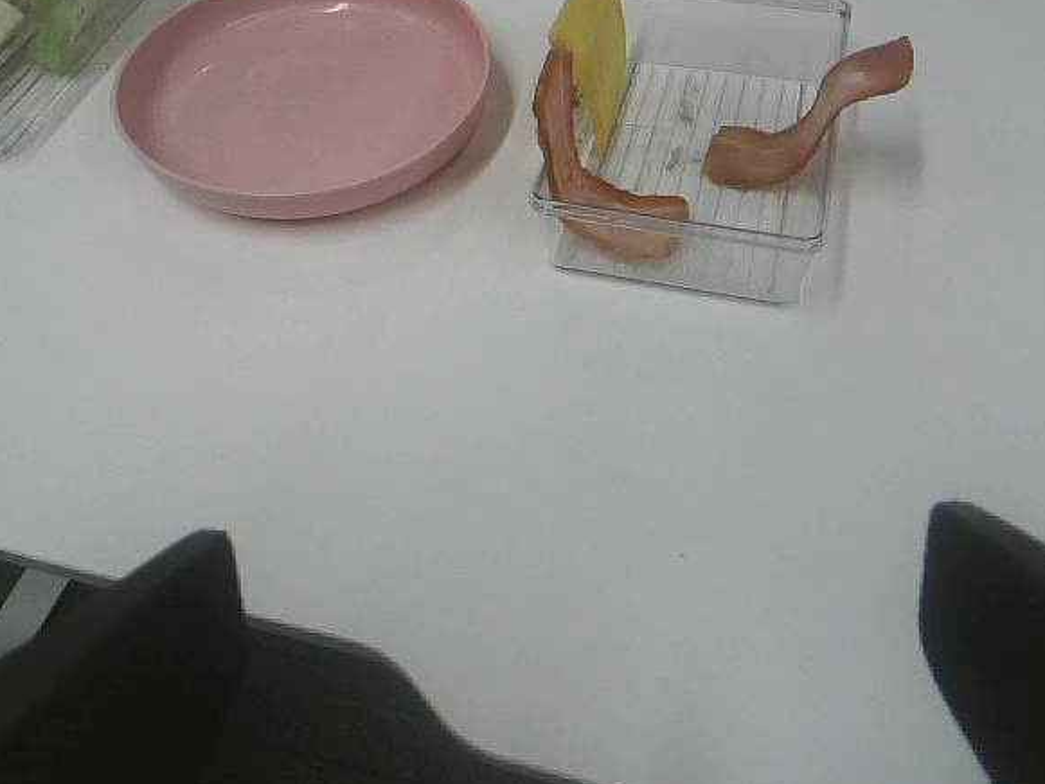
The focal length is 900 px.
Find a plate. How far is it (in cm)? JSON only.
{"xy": [306, 90], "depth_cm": 51.6}
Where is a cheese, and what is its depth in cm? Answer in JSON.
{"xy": [590, 22], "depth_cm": 45.2}
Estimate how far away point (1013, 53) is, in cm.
52.3
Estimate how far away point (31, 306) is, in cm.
43.4
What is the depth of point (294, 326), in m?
0.422
